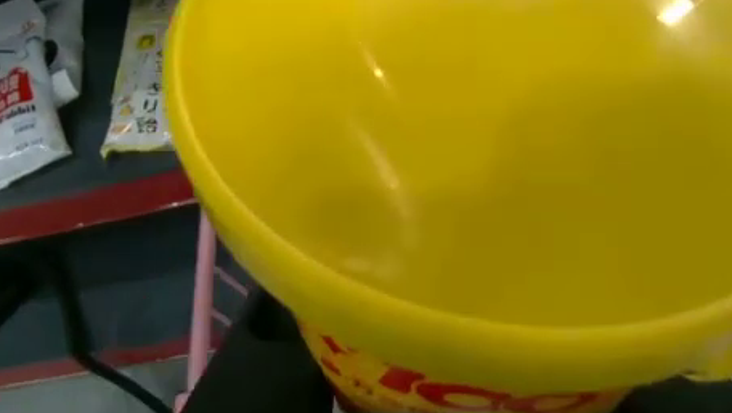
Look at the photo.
- pixel (31,134)-to-pixel (15,335) depth gap: 41.5 centimetres
- nearer to lens (pixel (119,412) / pixel (34,26)): Pixel (34,26)
- pixel (2,106) z-depth: 59.8 centimetres
- sensor-to-pixel (18,211) distance: 58.7 centimetres
- distance camera to pixel (12,270): 103.5 centimetres
